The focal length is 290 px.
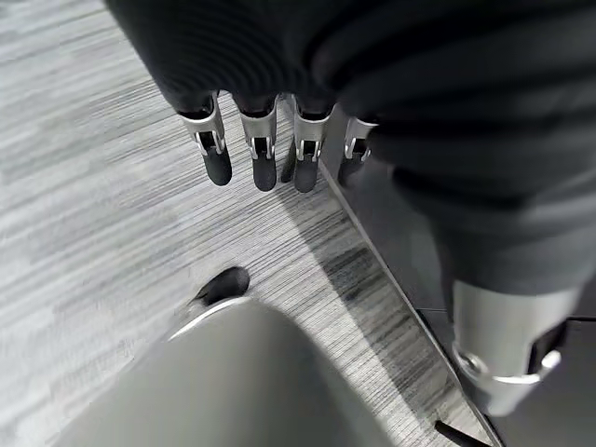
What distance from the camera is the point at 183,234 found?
0.60 m

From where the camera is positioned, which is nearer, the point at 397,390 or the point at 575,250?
the point at 575,250

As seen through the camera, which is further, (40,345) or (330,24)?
(40,345)

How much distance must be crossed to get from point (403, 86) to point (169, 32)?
2.23 inches

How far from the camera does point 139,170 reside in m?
0.61

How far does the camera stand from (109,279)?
56.3cm

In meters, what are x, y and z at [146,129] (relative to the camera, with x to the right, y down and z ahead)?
(-0.328, -0.236, 0.625)

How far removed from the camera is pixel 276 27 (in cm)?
6.5

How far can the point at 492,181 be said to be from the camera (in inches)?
2.88

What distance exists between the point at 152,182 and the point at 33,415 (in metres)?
0.46

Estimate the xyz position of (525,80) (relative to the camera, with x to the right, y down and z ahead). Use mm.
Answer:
(39, -28, 52)

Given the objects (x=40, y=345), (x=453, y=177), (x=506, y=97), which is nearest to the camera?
(x=506, y=97)

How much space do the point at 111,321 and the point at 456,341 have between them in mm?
612

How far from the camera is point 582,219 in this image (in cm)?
7.3

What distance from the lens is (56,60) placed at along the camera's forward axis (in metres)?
0.62

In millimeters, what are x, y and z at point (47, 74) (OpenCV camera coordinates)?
(-529, -348, 612)

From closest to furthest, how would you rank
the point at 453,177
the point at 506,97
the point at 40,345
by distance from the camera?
the point at 506,97 → the point at 453,177 → the point at 40,345

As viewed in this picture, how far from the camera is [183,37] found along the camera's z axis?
7.2 centimetres

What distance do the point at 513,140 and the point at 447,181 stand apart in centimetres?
1.9

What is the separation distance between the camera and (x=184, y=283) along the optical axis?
0.58 metres

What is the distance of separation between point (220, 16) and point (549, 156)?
0.252ft

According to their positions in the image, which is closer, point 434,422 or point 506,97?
point 506,97
